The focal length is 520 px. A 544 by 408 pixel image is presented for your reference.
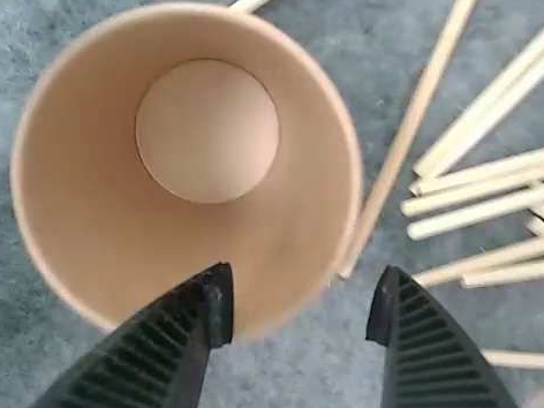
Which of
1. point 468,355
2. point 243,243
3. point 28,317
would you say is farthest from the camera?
point 28,317

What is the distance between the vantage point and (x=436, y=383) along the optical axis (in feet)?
0.305

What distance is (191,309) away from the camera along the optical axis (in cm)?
11.3

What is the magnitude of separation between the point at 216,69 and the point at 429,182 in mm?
90

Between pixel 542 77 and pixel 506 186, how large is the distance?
0.042 metres

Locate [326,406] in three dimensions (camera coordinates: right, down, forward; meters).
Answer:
(0.023, 0.086, 0.222)

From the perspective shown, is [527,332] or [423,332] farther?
[527,332]

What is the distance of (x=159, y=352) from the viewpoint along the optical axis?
0.099m

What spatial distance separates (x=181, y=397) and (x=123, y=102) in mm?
107

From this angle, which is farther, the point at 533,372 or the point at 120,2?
the point at 533,372

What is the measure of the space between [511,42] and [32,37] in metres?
0.170

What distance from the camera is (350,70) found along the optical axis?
188 mm

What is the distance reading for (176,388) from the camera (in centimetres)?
9.4

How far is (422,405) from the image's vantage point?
0.289 feet

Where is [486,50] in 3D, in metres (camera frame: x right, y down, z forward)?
(0.078, -0.056, 0.189)

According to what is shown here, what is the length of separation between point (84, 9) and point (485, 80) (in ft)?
0.476

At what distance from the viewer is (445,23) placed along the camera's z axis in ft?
0.608

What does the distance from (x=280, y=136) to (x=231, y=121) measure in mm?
19

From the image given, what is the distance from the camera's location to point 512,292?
21.3 centimetres

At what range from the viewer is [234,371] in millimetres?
216

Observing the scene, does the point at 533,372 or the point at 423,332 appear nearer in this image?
the point at 423,332

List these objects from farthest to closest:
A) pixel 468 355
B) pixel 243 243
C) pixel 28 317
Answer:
1. pixel 28 317
2. pixel 243 243
3. pixel 468 355

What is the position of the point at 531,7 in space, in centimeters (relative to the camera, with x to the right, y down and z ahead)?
(9.3, -7.0, 18.6)
